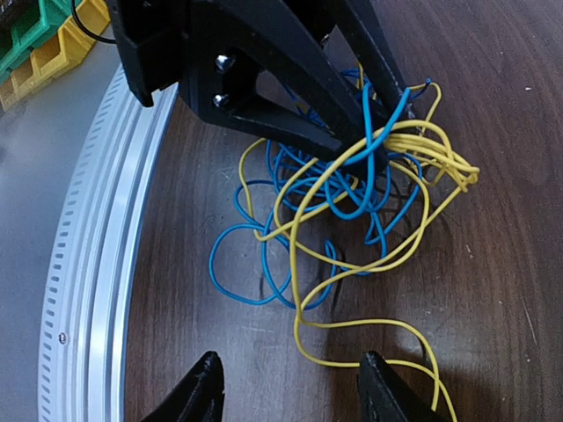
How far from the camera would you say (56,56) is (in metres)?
0.367

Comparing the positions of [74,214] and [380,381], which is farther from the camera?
[74,214]

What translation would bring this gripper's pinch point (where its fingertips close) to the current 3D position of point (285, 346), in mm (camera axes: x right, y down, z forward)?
(-2, 17, 52)

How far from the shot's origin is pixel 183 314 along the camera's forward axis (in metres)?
0.169

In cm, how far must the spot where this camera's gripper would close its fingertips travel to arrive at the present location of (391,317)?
6.5

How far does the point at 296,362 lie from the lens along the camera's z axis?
0.457ft

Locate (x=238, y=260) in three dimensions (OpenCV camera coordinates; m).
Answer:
(-0.027, 0.030, 0.171)

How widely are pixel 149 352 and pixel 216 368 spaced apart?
0.367 ft

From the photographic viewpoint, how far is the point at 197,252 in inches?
7.15

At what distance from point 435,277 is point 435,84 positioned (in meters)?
0.121

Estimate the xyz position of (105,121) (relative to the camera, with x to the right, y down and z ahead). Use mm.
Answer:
(-201, -97, 280)

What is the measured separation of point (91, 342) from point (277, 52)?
0.238 metres

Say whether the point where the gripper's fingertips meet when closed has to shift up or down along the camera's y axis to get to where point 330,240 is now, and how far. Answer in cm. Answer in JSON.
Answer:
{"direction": "up", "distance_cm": 3.8}

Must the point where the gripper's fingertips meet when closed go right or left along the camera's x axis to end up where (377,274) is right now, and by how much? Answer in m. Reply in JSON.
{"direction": "right", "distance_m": 0.045}

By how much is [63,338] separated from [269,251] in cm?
20.3

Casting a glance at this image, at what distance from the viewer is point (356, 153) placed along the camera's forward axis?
0.298 feet

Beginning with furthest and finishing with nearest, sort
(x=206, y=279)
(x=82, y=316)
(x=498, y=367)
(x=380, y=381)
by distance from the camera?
(x=82, y=316), (x=206, y=279), (x=498, y=367), (x=380, y=381)

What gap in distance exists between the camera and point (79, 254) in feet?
0.716

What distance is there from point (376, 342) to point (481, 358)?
0.055 m

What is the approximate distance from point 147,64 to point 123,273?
0.162 meters

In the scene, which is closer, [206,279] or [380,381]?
[380,381]

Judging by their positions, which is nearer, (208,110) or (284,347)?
(208,110)

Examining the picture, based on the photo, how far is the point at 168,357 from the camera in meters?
0.161

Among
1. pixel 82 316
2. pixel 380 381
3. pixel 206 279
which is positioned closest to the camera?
pixel 380 381

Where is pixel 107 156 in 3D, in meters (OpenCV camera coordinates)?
(-0.173, -0.051, 0.253)

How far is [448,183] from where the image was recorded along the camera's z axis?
148 millimetres

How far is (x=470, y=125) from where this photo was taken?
154mm
